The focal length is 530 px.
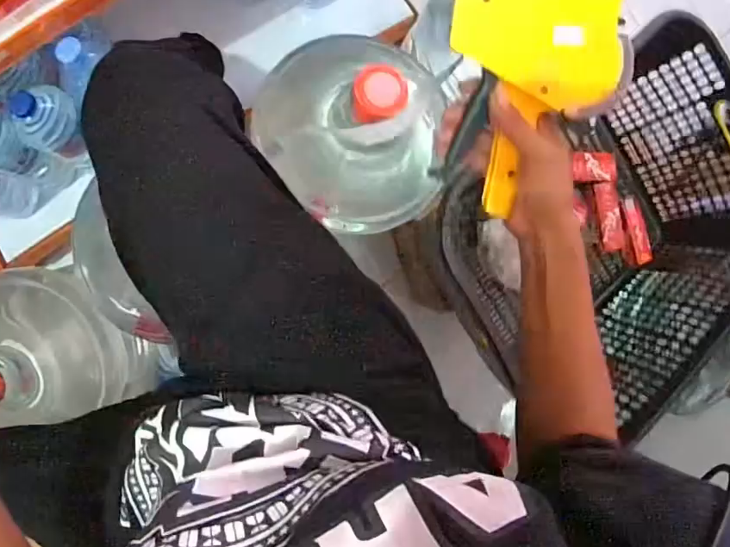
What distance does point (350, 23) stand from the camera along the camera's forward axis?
88.6cm

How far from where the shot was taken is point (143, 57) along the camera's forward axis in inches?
16.63

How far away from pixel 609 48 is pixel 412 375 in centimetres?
33.7

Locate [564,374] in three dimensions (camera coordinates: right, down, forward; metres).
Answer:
(0.151, 0.079, 0.374)

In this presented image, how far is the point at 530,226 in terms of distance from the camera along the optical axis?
37.1cm

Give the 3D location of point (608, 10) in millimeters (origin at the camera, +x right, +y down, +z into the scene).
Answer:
(177, -171, 307)

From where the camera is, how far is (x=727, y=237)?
764mm

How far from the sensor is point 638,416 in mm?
638

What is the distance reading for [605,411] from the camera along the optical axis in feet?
1.225

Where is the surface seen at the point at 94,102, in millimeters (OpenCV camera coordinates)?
(-237, -148, 405)

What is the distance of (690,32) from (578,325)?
1.823 ft

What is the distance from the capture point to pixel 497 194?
381 millimetres

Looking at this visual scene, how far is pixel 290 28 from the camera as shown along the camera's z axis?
35.06 inches

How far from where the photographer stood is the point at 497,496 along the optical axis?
0.217m
